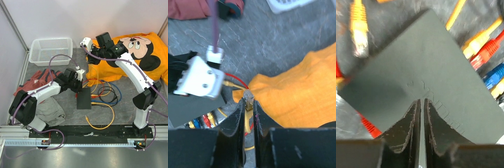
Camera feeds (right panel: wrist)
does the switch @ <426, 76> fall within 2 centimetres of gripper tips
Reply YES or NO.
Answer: NO
